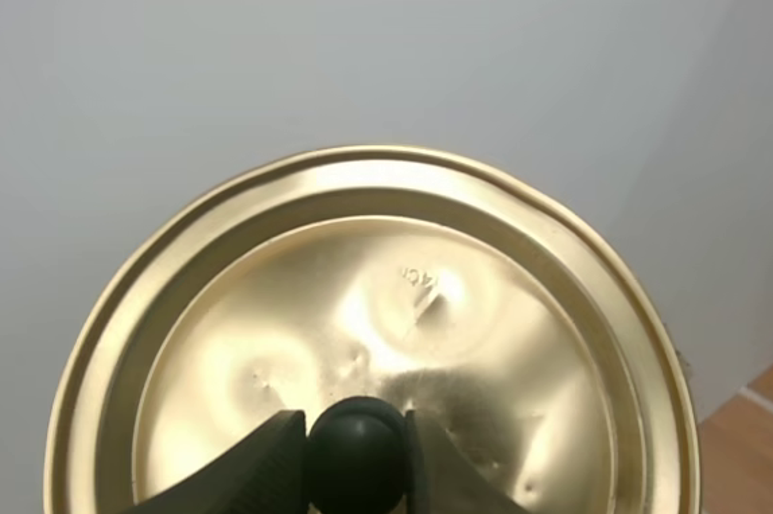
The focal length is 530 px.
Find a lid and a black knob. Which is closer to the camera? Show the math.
Lid: at (410, 277), depth: about 15.2 cm
Black knob: at (356, 443), depth: about 12.0 cm
Compare the depths: 12.0 < 15.2
Answer: black knob
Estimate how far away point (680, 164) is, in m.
0.461
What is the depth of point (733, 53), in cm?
43.6
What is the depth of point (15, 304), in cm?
26.7
